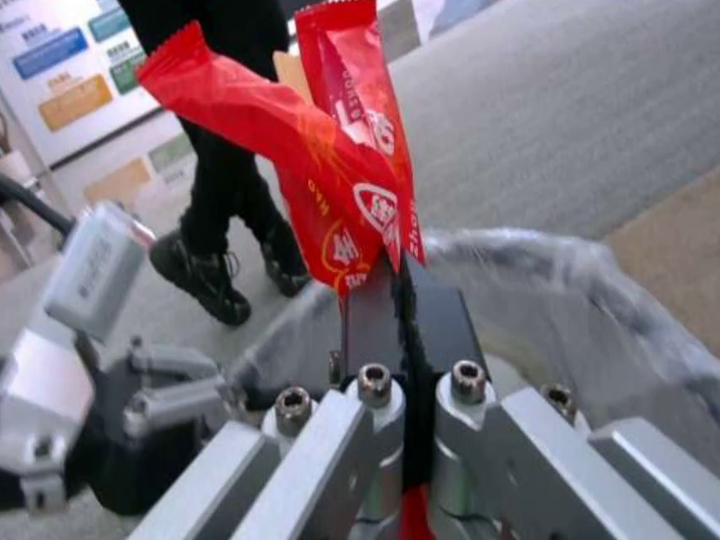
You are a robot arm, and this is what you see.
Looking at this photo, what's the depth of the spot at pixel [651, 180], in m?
~0.834m
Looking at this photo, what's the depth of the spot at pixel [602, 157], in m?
~0.964m
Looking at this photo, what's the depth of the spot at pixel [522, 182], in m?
~1.029m
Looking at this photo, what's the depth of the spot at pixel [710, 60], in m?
~1.091m
